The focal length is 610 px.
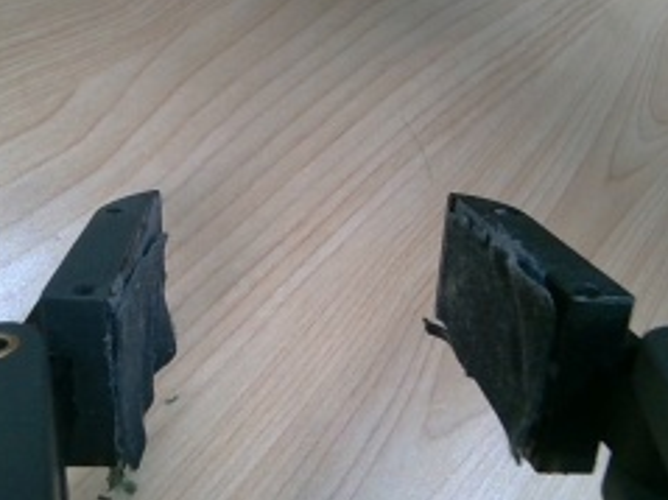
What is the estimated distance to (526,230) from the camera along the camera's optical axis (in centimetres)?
9.2

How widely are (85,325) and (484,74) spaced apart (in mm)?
191

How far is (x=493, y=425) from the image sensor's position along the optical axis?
0.17 meters

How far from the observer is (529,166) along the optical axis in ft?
0.71

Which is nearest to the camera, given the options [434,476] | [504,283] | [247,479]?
[504,283]

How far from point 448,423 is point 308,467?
4.2 centimetres

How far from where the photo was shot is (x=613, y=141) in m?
0.24

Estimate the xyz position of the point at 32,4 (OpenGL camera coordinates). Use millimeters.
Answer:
(-83, 68, -155)

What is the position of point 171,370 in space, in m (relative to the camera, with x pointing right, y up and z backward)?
(-0.038, -0.028, -0.137)

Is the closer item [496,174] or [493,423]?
[493,423]

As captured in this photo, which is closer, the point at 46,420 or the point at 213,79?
the point at 46,420

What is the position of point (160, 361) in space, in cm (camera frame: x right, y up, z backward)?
(-3.2, -2.1, -11.0)

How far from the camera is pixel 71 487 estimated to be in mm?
119

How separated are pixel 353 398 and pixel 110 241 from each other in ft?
0.29

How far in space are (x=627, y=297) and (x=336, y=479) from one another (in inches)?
3.61

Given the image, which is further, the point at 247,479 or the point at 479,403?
the point at 479,403

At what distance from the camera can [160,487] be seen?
0.13m

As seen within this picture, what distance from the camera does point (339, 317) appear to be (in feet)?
0.53

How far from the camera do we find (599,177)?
0.23m

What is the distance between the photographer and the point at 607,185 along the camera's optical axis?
0.761ft

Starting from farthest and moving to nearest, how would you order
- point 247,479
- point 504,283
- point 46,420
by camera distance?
point 247,479 > point 504,283 > point 46,420

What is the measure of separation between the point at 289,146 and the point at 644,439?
12.2cm

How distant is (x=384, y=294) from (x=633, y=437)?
9.7 centimetres
